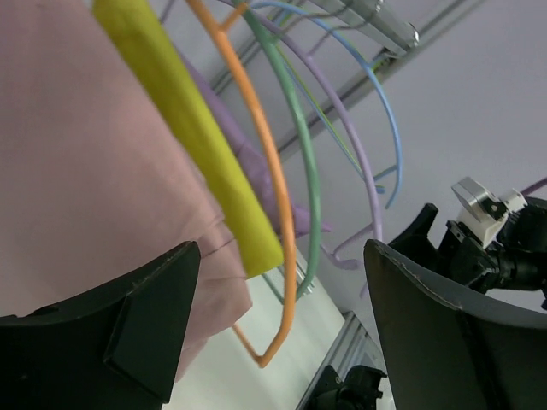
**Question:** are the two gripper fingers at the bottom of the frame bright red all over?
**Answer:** No, they're black

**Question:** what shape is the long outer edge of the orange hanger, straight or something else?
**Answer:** Curved, like an arc

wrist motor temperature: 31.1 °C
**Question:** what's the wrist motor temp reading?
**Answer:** 31.1 °C

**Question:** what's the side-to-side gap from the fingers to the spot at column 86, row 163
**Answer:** 5.6 inches left.

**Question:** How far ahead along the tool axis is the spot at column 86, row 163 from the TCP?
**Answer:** 3.8 inches.

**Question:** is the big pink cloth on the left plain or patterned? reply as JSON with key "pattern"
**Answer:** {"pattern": "plain"}

